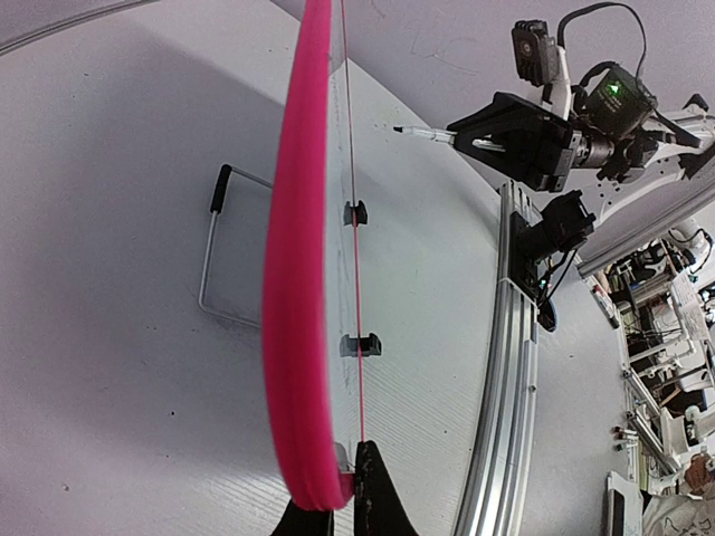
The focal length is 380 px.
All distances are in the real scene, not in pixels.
Q1. Give me the direct distance from the spot at pixel (645, 328) to the spot at pixel (77, 505). No need to be exact. Don't use digits.
A1. three thousand three hundred twenty-four millimetres

Q2. Range to the spot at pixel (397, 66)? No need to be exact. Don't use digits.
A2. six hundred eighty-eight millimetres

Q3. What distance is the spot at pixel (437, 513) from the camera at? No need to be exact. Don't use digits.
A3. three hundred sixteen millimetres

Q4. Next, the distance between the spot at pixel (673, 359) and the spot at pixel (358, 319). No need to be exact. Don't use digits.
A4. two thousand fifty-two millimetres

Q5. Between the spot at pixel (589, 462) and the spot at pixel (358, 319), what's closest to the camera?
A5. the spot at pixel (358, 319)

Q6. Estimate how far from the lens the spot at pixel (77, 505) is. No need to be exact. Don't use digits.
A6. one hundred sixty-nine millimetres

Q7. Relative to the camera, is the spot at pixel (645, 328) nearer than the spot at pixel (673, 359)?
A7. no

